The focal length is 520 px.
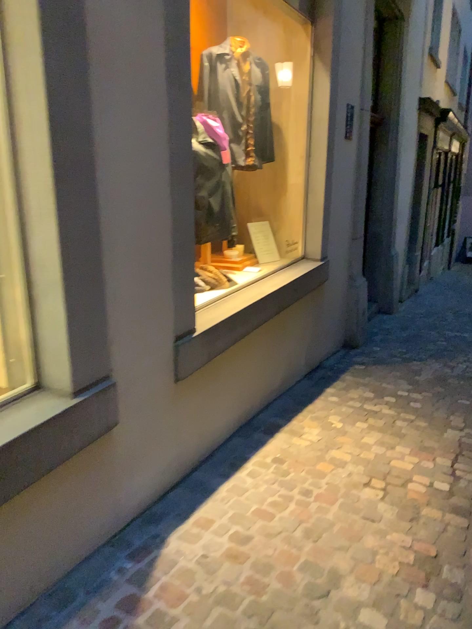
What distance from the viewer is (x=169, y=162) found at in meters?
2.06

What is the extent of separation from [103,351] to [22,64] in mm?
916

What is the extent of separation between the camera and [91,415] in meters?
1.78

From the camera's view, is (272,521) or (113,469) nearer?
(113,469)

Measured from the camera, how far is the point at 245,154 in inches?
145

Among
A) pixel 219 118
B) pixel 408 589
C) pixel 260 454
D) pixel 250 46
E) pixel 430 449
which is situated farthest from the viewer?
pixel 250 46

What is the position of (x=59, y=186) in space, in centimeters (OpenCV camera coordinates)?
(-54, -37, 160)

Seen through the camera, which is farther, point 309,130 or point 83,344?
point 309,130

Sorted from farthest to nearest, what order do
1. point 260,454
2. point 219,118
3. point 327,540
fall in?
point 219,118 → point 260,454 → point 327,540

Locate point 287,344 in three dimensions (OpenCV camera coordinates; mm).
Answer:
(377, 261, 3732)

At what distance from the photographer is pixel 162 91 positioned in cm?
197

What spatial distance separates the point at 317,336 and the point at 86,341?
9.57 ft

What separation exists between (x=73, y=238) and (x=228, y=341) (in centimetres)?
126

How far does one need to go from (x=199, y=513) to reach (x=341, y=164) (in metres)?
3.13

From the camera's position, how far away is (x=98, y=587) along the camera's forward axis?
5.71ft

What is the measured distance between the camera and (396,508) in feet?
7.81

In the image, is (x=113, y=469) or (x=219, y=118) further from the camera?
(x=219, y=118)

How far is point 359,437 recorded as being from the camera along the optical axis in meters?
3.10

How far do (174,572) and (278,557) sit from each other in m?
0.40

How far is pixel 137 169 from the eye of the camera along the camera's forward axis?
1.89 metres

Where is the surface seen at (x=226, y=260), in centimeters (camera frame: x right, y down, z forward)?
(-6, -34, 374)

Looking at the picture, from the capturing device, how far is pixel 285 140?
4.12 meters

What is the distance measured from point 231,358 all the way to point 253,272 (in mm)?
914
